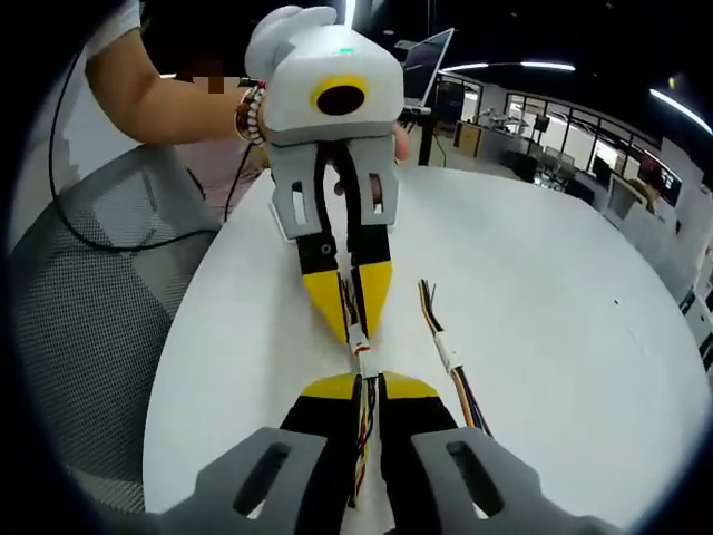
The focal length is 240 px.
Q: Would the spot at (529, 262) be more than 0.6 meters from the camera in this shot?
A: No.
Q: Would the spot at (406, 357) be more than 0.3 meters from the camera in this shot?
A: No.
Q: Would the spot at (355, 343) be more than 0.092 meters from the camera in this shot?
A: Yes.
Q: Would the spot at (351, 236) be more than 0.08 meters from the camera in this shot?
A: Yes.
